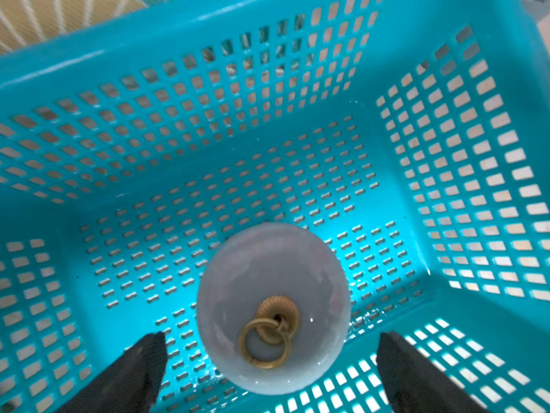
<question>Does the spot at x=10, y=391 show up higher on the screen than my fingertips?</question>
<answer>No.</answer>
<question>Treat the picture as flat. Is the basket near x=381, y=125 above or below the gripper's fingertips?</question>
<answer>Above.</answer>
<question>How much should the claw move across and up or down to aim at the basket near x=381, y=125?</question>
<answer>3.9 inches to the right, 2.2 inches up.</answer>
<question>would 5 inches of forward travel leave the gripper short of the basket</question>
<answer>Yes.</answer>
